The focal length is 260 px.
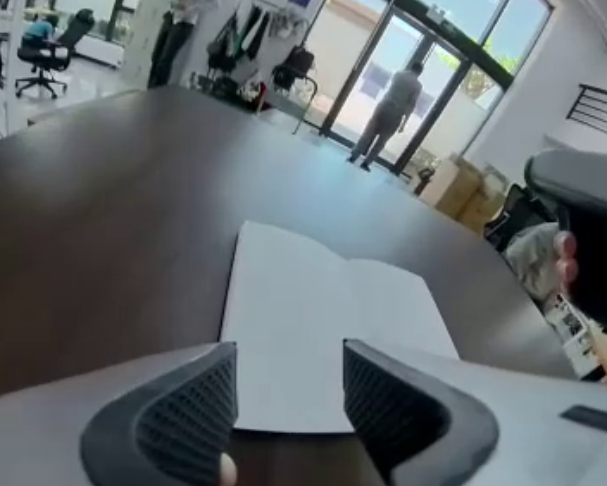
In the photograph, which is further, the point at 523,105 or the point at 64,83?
the point at 523,105

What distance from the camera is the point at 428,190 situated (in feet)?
13.204

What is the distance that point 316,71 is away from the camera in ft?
11.891

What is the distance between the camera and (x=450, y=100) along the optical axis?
12.498ft

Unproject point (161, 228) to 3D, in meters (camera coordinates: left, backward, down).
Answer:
(0.155, -0.261, -0.014)

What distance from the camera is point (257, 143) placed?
541mm

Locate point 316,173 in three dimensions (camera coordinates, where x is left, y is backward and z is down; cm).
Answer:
(-3.0, -57.1, -15.7)

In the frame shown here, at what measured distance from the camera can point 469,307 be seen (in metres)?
0.449

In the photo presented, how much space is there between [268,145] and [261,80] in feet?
11.216

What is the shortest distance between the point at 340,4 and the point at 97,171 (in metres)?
4.500

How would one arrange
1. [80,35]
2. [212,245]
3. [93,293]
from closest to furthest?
[93,293] → [212,245] → [80,35]

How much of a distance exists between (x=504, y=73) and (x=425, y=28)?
1.693 metres

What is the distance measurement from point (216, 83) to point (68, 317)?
13.406ft

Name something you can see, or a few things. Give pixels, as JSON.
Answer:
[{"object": "notebook", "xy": [325, 319]}]

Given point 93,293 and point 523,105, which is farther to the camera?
point 523,105

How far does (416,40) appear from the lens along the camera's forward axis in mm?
3305

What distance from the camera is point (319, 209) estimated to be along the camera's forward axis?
0.453 meters

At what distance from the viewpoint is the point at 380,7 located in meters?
2.991
